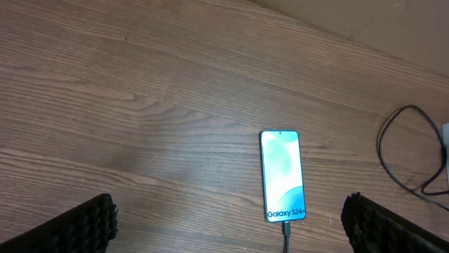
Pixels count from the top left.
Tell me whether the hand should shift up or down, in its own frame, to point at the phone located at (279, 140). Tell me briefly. It's down in the gripper's frame.
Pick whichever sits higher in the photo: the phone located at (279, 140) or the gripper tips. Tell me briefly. The phone located at (279, 140) is higher in the photo.
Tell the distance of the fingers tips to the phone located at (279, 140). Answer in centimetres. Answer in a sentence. The distance separating the phone located at (279, 140) from the fingertips is 33.3 centimetres.
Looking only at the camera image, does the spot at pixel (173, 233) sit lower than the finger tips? Yes.
